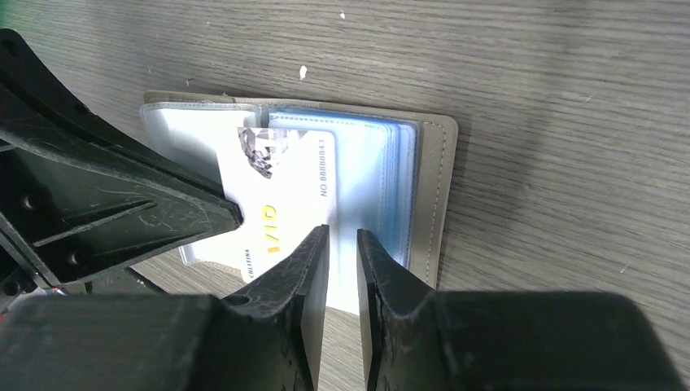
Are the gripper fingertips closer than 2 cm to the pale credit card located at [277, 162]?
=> no
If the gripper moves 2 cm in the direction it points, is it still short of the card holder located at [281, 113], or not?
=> yes
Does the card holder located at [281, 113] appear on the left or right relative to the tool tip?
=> left
